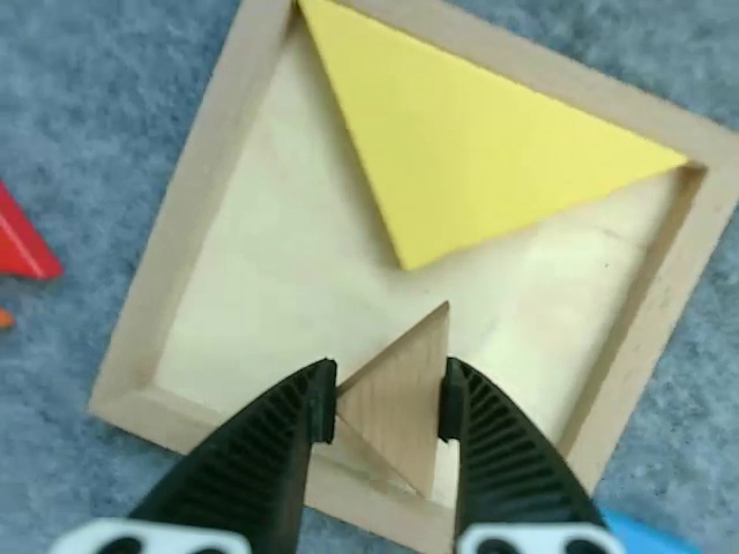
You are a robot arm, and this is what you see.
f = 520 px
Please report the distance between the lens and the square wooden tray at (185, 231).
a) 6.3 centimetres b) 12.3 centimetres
b) 12.3 centimetres
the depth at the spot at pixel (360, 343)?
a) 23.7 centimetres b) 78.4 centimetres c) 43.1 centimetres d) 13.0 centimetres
d) 13.0 centimetres
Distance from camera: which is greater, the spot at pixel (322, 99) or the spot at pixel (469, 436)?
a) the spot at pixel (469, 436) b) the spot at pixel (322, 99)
b) the spot at pixel (322, 99)
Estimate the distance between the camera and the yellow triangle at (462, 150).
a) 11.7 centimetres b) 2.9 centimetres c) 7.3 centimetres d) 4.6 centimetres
a) 11.7 centimetres
